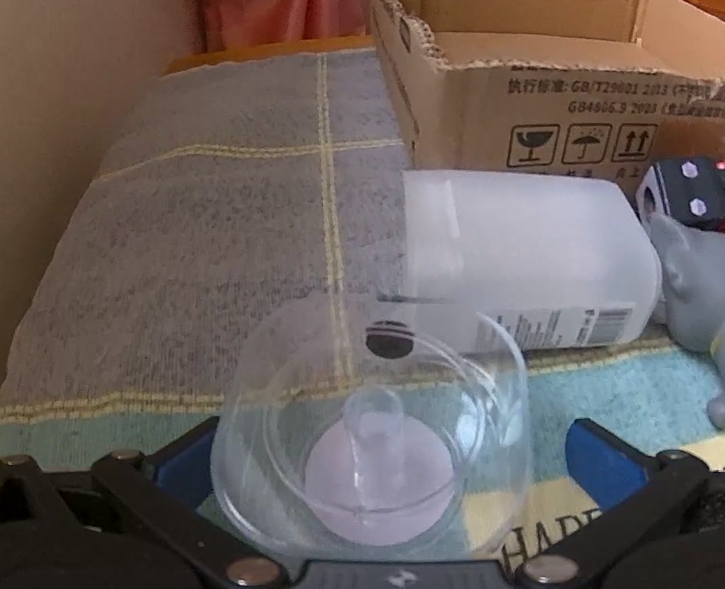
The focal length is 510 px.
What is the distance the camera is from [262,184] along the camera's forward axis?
0.243 metres

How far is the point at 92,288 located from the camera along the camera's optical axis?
7.81 inches

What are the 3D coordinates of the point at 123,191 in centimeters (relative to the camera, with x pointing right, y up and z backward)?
(-12.9, 5.5, -24.7)

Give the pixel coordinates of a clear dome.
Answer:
(371,444)

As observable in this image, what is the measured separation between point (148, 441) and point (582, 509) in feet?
0.449

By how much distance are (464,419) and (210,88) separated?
29.8 cm

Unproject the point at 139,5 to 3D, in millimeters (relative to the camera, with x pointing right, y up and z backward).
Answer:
(-247, 310, -443)

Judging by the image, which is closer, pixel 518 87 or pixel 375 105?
pixel 518 87

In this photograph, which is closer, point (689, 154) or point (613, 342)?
point (613, 342)

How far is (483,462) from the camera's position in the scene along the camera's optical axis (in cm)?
13.4

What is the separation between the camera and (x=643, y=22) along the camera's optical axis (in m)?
0.359

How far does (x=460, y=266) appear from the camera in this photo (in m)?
0.145

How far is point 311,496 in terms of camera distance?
130mm

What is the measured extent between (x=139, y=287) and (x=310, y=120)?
5.89 inches

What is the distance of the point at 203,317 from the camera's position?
185 mm

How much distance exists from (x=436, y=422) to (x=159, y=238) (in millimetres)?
150

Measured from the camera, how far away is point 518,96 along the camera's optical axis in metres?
0.165

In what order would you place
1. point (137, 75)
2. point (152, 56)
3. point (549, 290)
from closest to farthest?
1. point (549, 290)
2. point (137, 75)
3. point (152, 56)
